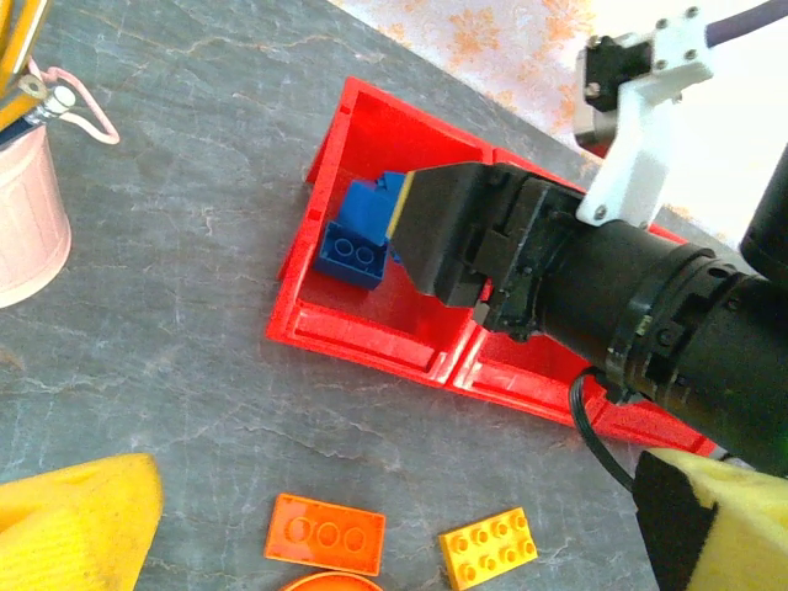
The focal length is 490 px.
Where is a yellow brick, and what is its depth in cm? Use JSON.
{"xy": [490, 546], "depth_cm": 30.5}
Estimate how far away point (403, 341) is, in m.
0.301
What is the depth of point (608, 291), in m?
0.172
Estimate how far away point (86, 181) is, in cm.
30.5
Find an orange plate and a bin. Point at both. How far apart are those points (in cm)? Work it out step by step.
Orange plate: pixel (324, 533), depth ≈ 26.6 cm
Bin: pixel (357, 335), depth ≈ 29.4 cm
Difference across the image ≈ 10.9 cm
Depth difference = 29.4 − 26.6 = 2.8 cm
Total distance = √(difference across the image² + depth difference²) = √(10.9² + 2.8²) = 11.3 cm
